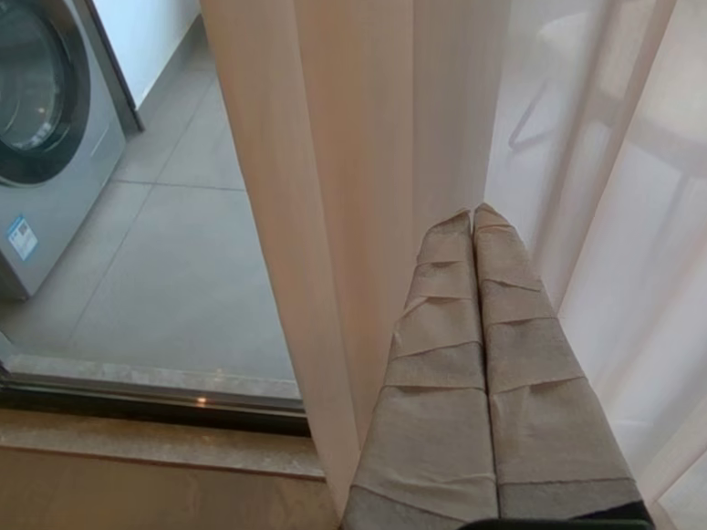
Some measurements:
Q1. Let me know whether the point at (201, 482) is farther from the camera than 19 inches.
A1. yep

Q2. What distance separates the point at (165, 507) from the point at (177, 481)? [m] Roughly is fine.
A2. The distance is about 0.05 meters.

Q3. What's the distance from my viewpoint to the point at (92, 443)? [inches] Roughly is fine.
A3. Looks like 48 inches.

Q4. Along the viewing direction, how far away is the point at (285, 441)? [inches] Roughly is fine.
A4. Roughly 46 inches from the viewpoint.

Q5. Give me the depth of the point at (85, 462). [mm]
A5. 1202 millimeters, roughly.

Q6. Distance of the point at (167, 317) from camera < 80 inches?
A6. yep

